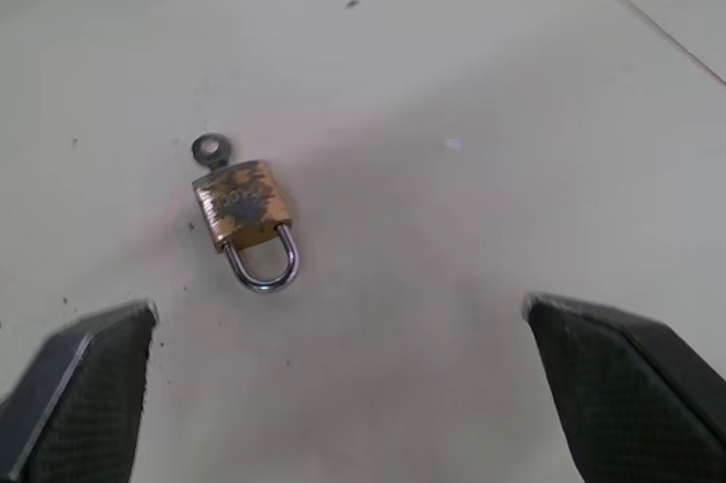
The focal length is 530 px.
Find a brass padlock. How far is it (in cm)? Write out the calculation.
Position in the image: (243, 208)
Edges: (208, 224), (280, 197)
Span in pixels = √((280 − 208)² + (224 − 197)²) = 77 px
True span ≈ 2.1 cm
Distance from the camera = focal length × true span ÷ span in pixels = 530 × 2.1 ÷ 77 = 14.5 cm
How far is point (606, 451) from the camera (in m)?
0.077
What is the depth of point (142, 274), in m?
0.148
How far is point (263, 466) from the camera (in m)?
0.121
